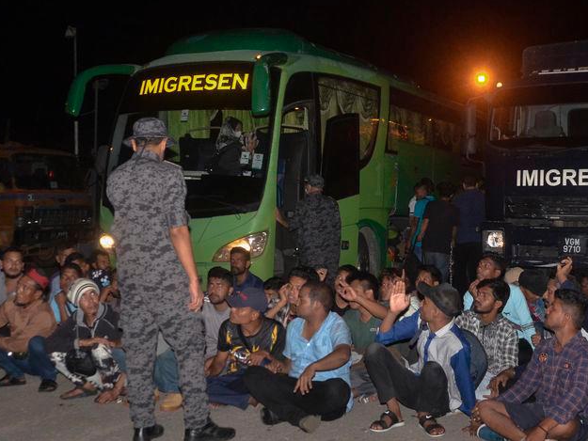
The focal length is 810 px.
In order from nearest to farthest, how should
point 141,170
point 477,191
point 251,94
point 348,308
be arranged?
point 141,170 → point 348,308 → point 251,94 → point 477,191

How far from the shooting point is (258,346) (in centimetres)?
654

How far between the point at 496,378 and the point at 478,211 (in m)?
5.64

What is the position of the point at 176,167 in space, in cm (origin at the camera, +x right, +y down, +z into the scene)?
(-80, -36, 548)

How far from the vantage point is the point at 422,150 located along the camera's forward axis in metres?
14.6

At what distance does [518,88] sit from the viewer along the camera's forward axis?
1034 centimetres

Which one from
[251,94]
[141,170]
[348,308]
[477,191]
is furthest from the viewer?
[477,191]

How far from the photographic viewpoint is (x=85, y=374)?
669 centimetres

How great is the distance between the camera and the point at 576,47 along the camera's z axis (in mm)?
10838

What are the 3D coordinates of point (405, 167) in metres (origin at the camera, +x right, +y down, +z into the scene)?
(1.90, -0.89, 13.71)

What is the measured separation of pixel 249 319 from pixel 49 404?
6.00ft

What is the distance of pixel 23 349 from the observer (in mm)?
7203

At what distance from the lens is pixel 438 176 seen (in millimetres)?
15526

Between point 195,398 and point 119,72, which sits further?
point 119,72

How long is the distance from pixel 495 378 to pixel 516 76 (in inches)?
259

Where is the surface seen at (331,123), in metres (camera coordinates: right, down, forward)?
(0.49, -1.25, 10.47)

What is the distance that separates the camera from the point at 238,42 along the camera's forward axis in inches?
400

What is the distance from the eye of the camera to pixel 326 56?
11.1m

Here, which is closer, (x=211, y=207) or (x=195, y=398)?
(x=195, y=398)

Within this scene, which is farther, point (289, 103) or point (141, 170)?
point (289, 103)

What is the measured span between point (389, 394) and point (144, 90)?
217 inches

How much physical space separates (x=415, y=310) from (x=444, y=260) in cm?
475

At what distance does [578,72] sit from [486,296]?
493 centimetres
